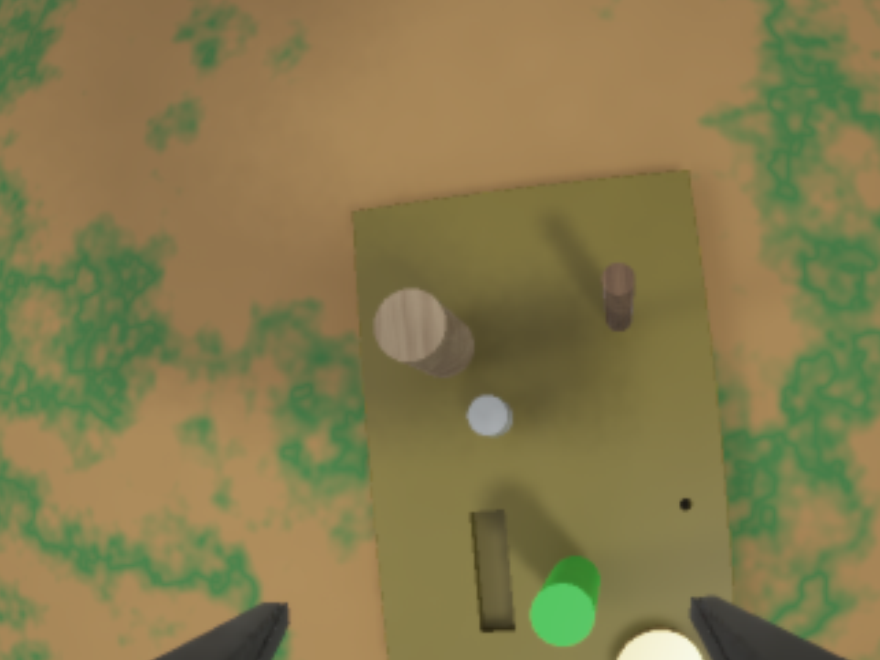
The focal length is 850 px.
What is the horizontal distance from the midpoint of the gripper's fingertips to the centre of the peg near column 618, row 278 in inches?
approximately 3 in

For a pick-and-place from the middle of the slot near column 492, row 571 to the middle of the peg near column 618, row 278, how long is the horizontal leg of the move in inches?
approximately 4 in

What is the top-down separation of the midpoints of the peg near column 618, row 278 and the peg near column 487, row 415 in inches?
approximately 2 in

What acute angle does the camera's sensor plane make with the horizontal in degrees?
approximately 15°

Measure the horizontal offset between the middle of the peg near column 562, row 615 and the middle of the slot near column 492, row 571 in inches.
approximately 1 in

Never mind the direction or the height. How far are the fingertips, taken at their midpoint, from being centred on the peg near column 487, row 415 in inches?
approximately 2 in

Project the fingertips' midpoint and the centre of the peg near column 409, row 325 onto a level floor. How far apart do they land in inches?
approximately 3 in

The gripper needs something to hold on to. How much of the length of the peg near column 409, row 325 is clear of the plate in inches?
approximately 2 in

